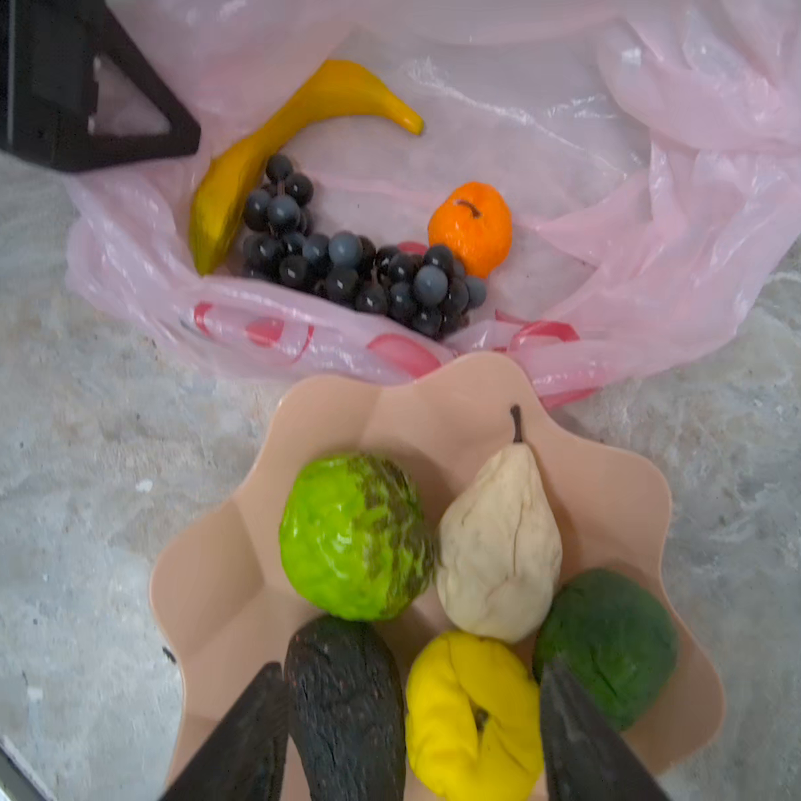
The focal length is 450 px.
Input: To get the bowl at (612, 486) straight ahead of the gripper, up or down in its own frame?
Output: Down.
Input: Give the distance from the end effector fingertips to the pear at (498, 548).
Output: 4.8 inches.
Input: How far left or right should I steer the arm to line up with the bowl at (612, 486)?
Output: 4.2 inches to the right.
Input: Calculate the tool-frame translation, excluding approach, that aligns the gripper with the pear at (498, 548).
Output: 1.7 inches to the right, then 2.1 inches down.
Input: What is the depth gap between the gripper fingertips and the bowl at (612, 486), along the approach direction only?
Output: 5.2 inches.
